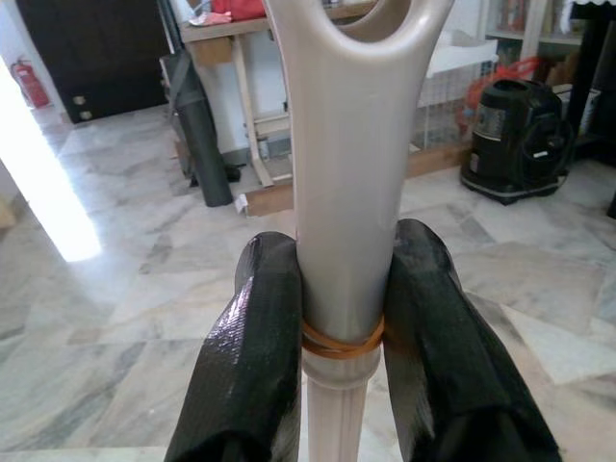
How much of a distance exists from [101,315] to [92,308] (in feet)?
0.19

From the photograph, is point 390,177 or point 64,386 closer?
point 390,177

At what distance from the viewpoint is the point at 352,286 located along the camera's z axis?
7.9cm

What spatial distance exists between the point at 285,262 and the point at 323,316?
0.01 meters

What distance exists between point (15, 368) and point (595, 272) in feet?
5.24

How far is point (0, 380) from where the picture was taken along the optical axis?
1014 mm

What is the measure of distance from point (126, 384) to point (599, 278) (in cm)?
126.6

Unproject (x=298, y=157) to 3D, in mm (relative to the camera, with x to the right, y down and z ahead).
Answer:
(-2, -12, 68)

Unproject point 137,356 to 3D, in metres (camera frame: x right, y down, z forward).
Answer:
(-0.460, 0.336, 1.023)

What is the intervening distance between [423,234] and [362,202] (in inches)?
1.14

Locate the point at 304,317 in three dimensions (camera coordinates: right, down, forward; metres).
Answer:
(-0.002, 0.020, 0.089)

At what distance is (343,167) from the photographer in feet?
0.21

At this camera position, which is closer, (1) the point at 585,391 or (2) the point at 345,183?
(2) the point at 345,183

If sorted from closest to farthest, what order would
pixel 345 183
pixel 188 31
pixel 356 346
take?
pixel 345 183 → pixel 356 346 → pixel 188 31

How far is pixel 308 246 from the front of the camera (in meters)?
0.08

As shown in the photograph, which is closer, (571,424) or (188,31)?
(571,424)

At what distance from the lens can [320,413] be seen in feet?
0.39

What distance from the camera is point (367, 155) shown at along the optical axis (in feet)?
0.21

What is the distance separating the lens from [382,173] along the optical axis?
0.07 m

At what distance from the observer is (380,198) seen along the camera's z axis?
0.226 ft

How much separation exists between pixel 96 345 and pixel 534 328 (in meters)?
1.14

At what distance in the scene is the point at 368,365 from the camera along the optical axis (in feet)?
0.32

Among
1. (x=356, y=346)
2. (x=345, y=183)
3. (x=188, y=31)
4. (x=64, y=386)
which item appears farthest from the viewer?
(x=188, y=31)
